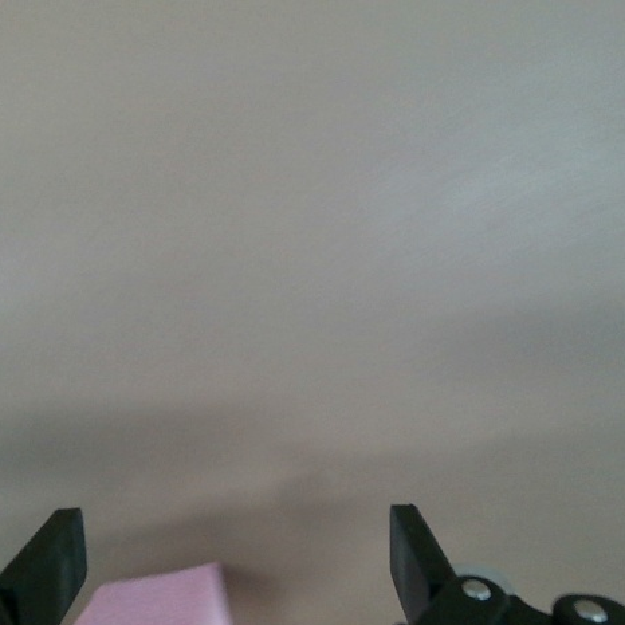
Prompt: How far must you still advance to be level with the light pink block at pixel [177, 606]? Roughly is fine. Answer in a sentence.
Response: The fingertips would draw even with the light pink block at pixel [177, 606] after a forward move of 6 cm.

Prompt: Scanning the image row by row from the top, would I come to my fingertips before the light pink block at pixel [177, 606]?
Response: Yes.

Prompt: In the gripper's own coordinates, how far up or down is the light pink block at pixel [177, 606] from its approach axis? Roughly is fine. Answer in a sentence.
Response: In the gripper frame, the vertical correction needed to align with the light pink block at pixel [177, 606] is 7 cm down.

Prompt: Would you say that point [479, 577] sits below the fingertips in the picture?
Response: Yes.

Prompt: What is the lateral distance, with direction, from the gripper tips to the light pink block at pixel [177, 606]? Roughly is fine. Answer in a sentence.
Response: Measured sideways from the fingers, the position of the light pink block at pixel [177, 606] is 3 cm to the left.

